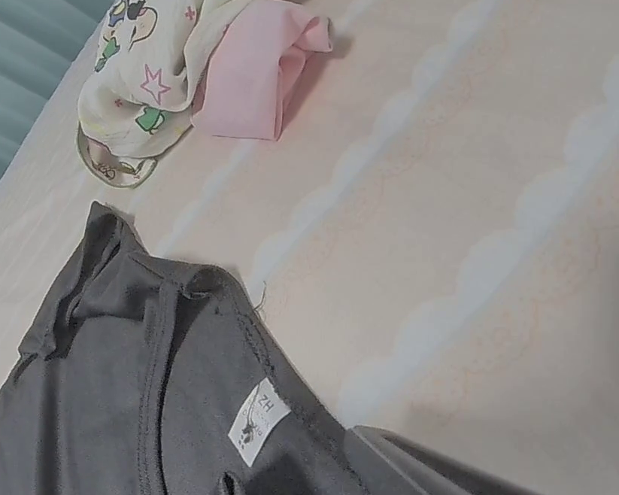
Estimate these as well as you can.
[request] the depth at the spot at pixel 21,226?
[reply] I'd estimate 51.5 cm.
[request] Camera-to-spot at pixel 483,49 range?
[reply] The depth is 16.5 cm.
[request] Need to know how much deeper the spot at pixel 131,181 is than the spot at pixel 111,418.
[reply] Estimated 9.9 cm.
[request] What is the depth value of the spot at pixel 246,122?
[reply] 22.5 cm from the camera.
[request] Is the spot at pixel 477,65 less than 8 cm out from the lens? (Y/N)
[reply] N
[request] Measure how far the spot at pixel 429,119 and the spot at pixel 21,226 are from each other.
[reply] They're about 61.9 cm apart.
